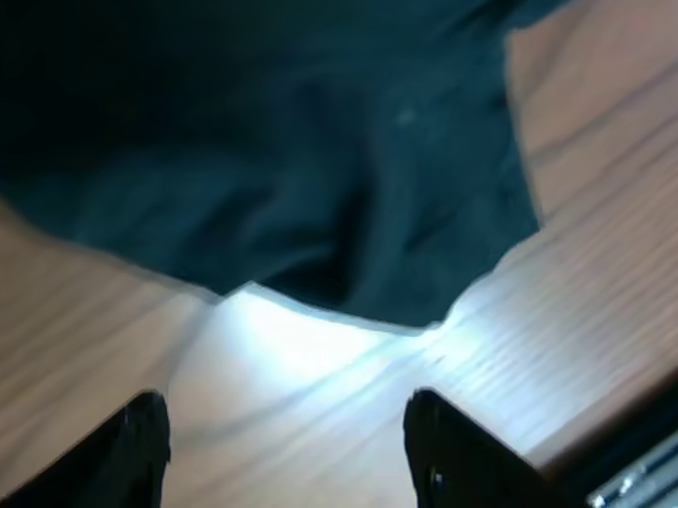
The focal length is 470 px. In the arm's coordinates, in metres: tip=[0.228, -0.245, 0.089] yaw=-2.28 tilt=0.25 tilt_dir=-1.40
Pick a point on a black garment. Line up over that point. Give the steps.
Black garment: at (244, 132)
Going straight down, the gripper lands at: (250, 272)
Gap right in the image ≈ -0.002 m
Gap up in the image ≈ 0.053 m
Image right, in the arm's axes = (cos(yaw), sin(yaw)) = (cos(-2.28), sin(-2.28)) = (-0.651, -0.759)
Image up, in the arm's axes = (-sin(yaw), cos(yaw)) = (0.759, -0.651)
Move = gap right * image right + gap up * image up = -0.002 * (-0.651, -0.759) + 0.053 * (0.759, -0.651) = (0.042, -0.033) m
Target = tip + move = (0.228, -0.245) + (0.042, -0.033) = (0.270, -0.278) m
Length of the move = sqrt(0.042^2 + (-0.033)^2) = 0.053 m
Lined up before moving (within 0.02 m)? 0.053 >= 0.02, so no
